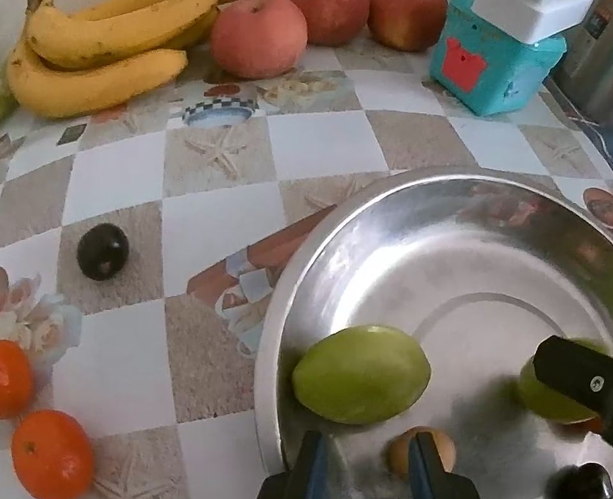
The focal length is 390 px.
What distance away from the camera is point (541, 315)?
0.187 m

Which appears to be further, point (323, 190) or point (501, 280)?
point (323, 190)

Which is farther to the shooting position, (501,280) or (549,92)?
(549,92)

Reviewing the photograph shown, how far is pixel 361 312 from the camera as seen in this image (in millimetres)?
180

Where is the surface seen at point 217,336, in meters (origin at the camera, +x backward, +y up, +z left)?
(-0.173, -0.038, 0.041)

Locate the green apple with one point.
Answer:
[555,400]

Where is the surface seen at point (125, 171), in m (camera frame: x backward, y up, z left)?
(-0.226, 0.054, 0.114)

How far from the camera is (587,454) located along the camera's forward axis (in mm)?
143

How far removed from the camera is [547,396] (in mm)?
133

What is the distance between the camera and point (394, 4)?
297 millimetres

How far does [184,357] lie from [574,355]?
0.161m

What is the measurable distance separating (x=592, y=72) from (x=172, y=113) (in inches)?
15.95

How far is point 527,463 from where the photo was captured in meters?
0.142

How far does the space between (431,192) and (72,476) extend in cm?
20.9

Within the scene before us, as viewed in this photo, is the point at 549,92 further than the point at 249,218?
Yes

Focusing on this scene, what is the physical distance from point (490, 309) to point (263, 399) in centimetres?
12.8

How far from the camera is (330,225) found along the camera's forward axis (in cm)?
16.8

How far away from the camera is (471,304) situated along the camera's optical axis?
0.188 metres
